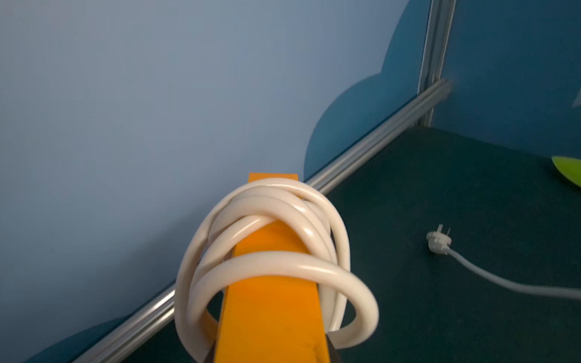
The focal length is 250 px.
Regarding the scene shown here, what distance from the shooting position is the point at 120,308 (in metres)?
0.350

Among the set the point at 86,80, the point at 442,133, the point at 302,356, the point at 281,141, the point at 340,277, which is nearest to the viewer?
the point at 302,356

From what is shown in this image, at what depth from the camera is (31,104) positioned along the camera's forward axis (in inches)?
8.21

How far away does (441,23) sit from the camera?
560mm

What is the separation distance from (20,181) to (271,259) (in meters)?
0.293

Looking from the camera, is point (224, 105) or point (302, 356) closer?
point (302, 356)

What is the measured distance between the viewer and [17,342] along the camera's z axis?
27.1 cm

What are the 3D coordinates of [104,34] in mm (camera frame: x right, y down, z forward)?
(-175, -129, 225)

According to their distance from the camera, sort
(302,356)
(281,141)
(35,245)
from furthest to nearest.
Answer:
(281,141), (35,245), (302,356)

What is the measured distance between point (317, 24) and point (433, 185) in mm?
372

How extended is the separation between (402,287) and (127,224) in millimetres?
413

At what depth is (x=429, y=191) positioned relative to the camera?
0.527 m

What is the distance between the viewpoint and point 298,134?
17.60 inches

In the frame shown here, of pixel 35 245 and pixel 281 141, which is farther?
pixel 281 141

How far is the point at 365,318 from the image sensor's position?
104mm

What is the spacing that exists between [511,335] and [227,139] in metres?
0.449

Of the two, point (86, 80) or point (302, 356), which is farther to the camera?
point (86, 80)

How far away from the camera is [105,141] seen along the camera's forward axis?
258 mm

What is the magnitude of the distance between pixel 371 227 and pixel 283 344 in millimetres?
442

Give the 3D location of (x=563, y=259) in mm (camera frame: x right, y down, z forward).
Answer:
(399, 108, 397)

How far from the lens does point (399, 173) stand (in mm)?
576

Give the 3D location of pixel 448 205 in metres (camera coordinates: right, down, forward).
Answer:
(0.295, 0.045, 0.496)

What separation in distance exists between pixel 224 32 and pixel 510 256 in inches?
20.11
